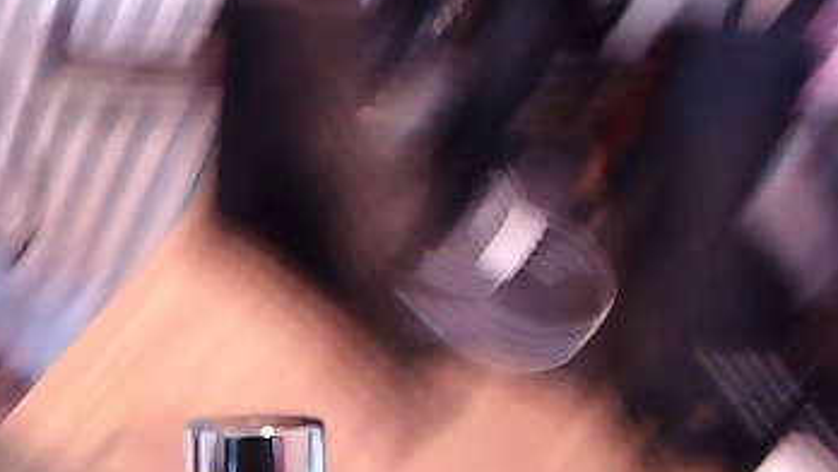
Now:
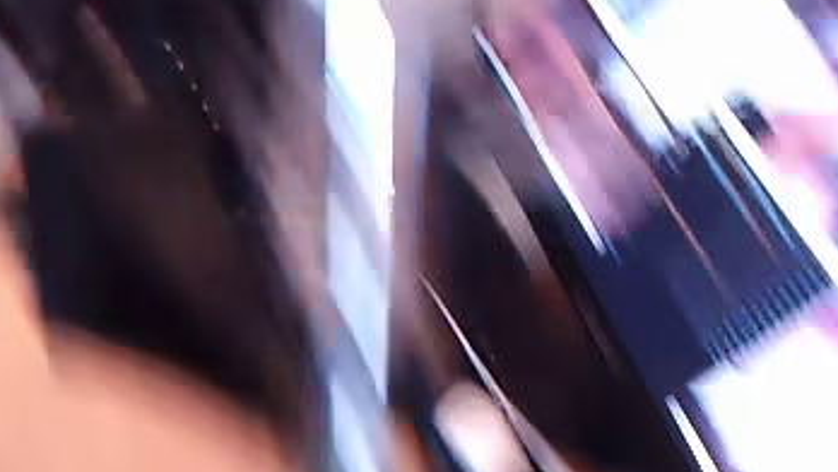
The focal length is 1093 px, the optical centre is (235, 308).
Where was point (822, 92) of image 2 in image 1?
out of view
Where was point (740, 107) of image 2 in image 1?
out of view
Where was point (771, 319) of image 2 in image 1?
out of view
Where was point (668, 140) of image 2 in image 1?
out of view
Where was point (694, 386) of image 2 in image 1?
out of view
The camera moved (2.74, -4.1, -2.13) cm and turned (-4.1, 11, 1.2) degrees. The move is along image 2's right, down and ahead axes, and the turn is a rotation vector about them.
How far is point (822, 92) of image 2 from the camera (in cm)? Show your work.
In image 1: out of view, so can't triangulate
Depth ~ 69.0 cm
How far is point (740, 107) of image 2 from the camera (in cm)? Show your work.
In image 1: out of view, so can't triangulate
Depth ~ 73.9 cm
